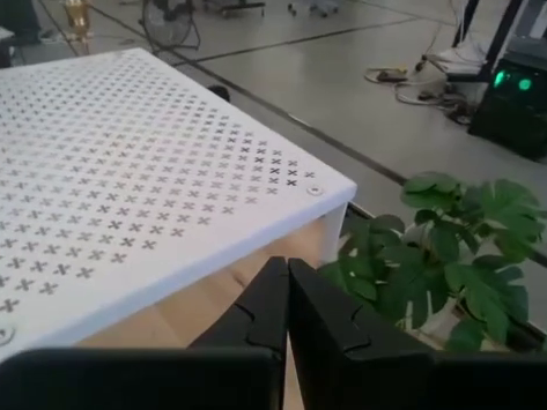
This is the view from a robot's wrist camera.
Q: side-to-side offset of the green plant at (440, 260) from fingertips
A: Right: 4.8 in
Q: At what distance from the camera does the green plant at (440, 260) appear?
A: 10.4 in
